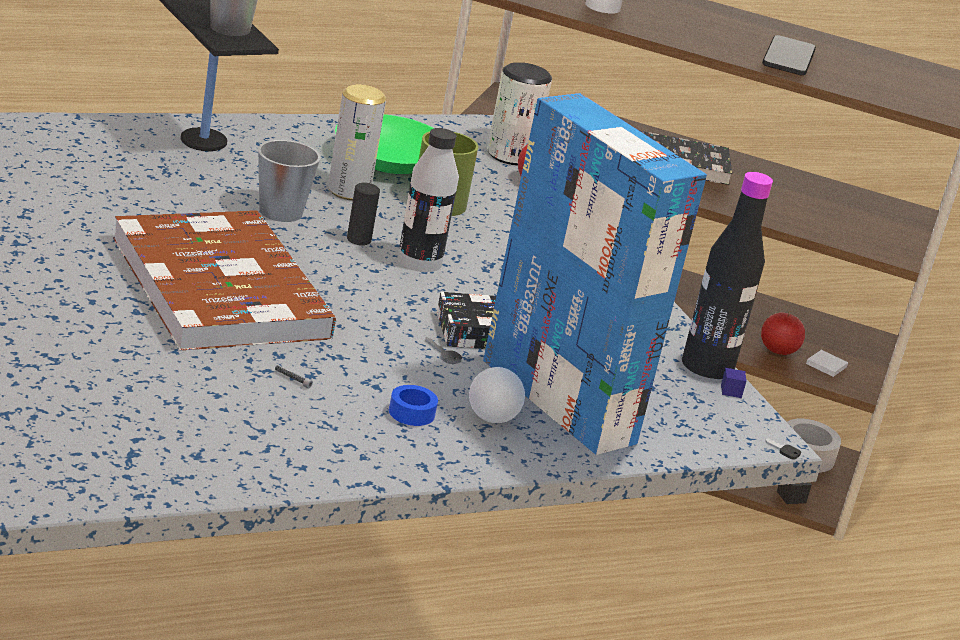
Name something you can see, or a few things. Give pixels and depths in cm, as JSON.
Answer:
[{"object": "bolt", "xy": [294, 376], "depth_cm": 193.0}, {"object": "ball", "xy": [497, 395], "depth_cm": 189.7}]

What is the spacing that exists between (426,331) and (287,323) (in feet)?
0.55

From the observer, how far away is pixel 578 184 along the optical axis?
1.87 metres

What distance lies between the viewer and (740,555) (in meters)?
3.26

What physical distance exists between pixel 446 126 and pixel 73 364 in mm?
844

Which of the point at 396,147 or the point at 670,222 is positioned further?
the point at 396,147

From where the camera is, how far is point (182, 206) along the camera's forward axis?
2234 mm

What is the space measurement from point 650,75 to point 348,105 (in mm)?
3073

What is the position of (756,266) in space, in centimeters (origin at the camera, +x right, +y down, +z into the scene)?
(29.6, -5.7, 203.8)

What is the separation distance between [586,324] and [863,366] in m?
1.57

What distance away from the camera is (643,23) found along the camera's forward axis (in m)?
3.17

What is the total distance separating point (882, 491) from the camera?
138.81 inches

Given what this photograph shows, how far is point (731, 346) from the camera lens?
2.08 metres

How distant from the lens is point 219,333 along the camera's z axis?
6.426 ft

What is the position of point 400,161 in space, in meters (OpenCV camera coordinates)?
(-0.102, -0.204, 2.448)

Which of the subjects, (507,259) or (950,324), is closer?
(507,259)

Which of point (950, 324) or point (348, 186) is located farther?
point (950, 324)

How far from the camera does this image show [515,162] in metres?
2.51
